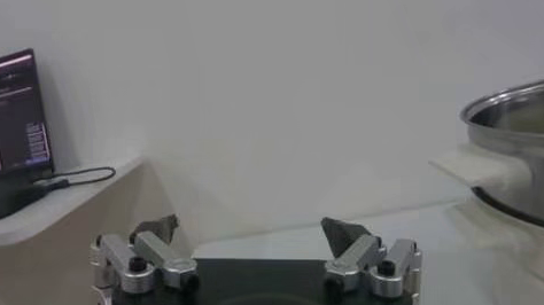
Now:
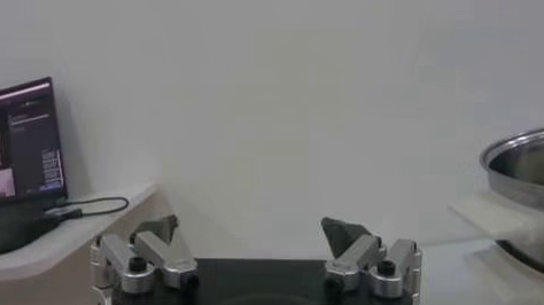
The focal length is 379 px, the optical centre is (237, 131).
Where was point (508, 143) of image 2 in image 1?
[489, 101]
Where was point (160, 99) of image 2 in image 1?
[144, 69]
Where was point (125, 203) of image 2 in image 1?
[112, 172]
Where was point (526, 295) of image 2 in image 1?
[500, 240]
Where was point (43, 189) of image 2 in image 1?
[29, 163]
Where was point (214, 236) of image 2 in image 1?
[202, 205]
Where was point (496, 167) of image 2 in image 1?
[476, 121]
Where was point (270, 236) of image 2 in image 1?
[258, 204]
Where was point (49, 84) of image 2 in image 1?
[31, 56]
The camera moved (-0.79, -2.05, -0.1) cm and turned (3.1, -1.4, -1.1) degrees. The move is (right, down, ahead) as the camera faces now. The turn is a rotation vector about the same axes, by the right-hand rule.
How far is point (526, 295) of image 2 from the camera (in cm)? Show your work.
Match in image 1: (500, 240)
Lens distortion: small
Without the rotation = (500, 240) rotated by (-3.1, 1.4, 1.1) degrees = (516, 270)
Disparity in y = 270 − 295 = -25 px
Pixels from centre = 270 − 131 = 139 px
Depth = (focal length × move down − pixels from centre × move ahead) / disparity = (379 × (-2.05) − 139 × (-0.1)) / (-25) = (-776.95 − (-13.9)) / (-25) = -763.05 / (-25) = 30.5 cm
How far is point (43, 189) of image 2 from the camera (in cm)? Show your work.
Match in image 1: (29, 163)
Lens distortion: small
Without the rotation = (29, 163) rotated by (-3.1, 1.4, 1.1) degrees = (39, 179)
Disparity in y = 179 − 189 = -10 px
Pixels from centre = 179 − 131 = 48 px
Depth = (focal length × move down − pixels from centre × move ahead) / disparity = (379 × (-2.05) − 48 × (-0.1)) / (-10) = (-776.95 − (-4.8)) / (-10) = -772.15 / (-10) = 77.2 cm
